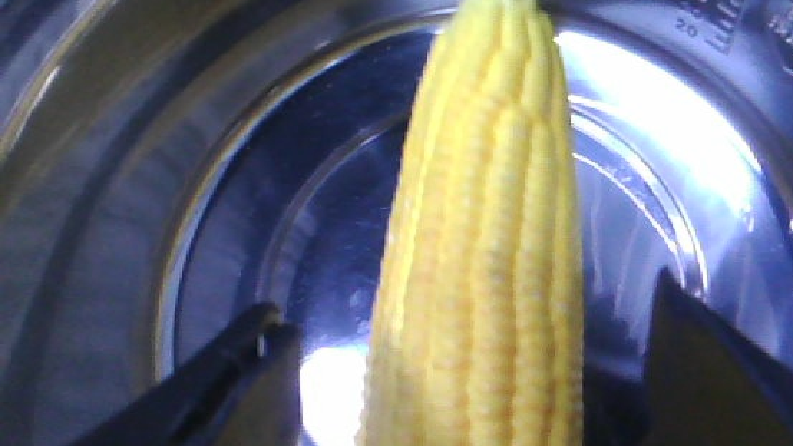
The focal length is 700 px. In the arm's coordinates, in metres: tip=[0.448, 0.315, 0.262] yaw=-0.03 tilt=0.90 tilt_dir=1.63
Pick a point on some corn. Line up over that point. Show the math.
Corn: pixel (482, 258)
Going straight down, the gripper lands at: (475, 355)
Gap right in the picture: about 0.002 m
Gap up in the picture: about 0.016 m
Picture right, in the arm's axes = (cos(yaw), sin(yaw)) = (cos(-0.03), sin(-0.03)) = (1.000, -0.030)
Picture up, in the arm's axes = (-sin(yaw), cos(yaw)) = (0.030, 1.000)
Move = gap right * picture right + gap up * picture up = 0.002 * (1.000, -0.030) + 0.016 * (0.030, 1.000) = (0.002, 0.016) m
Goal = tip + move = (0.448, 0.315) + (0.002, 0.016) = (0.450, 0.331) m
Length of the move = sqrt(0.002^2 + 0.016^2) = 0.016 m
Lined up before moving (within 0.02 m)? 0.016 < 0.02, so yes
